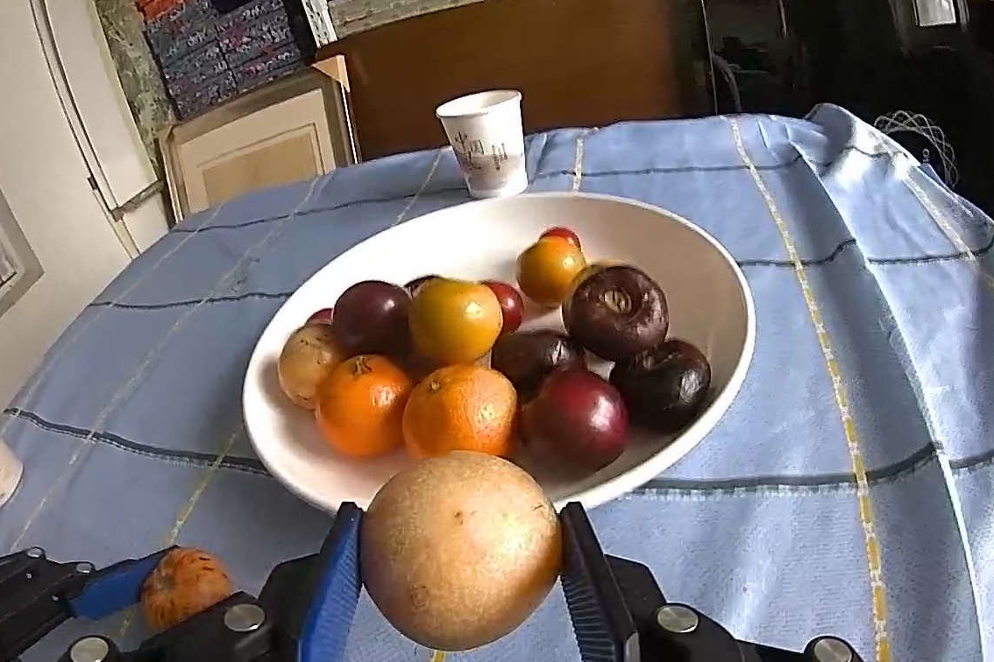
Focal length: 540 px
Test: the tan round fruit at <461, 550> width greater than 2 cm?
Yes.

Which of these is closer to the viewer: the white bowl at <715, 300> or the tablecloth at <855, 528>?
The tablecloth.

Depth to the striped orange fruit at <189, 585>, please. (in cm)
About 17.8 cm.

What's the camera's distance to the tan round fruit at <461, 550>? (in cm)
About 10.3 cm.

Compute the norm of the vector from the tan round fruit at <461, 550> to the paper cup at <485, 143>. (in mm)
About 392 mm.

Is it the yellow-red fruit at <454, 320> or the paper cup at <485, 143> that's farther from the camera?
The paper cup.

